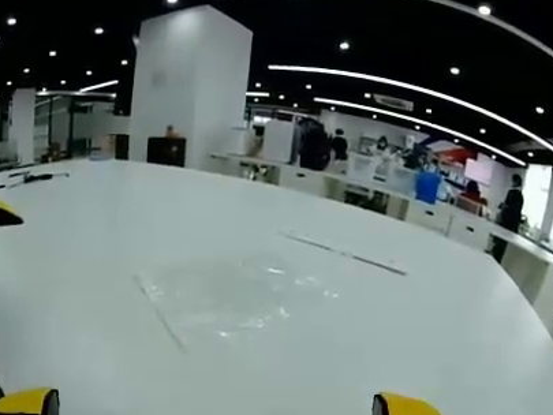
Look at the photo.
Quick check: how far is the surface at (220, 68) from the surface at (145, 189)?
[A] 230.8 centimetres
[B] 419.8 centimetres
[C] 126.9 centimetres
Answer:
A
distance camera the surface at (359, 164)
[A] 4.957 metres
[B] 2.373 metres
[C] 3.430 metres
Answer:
B
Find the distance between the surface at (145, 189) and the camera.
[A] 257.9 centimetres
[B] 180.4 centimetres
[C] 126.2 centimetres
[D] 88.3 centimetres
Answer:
D
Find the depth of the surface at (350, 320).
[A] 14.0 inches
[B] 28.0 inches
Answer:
A
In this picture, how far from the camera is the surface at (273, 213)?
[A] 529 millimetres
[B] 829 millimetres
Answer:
B
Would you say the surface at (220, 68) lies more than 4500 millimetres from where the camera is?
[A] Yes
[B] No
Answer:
B
